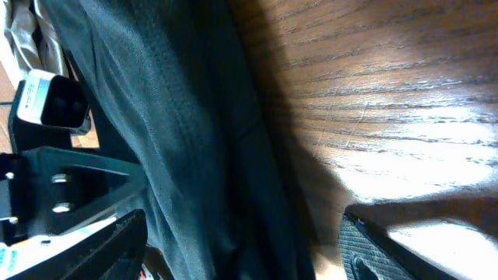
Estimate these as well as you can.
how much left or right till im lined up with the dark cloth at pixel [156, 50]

left 3 cm

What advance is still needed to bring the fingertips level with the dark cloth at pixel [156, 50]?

3 cm

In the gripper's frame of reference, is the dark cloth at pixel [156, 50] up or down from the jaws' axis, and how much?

up 6 cm

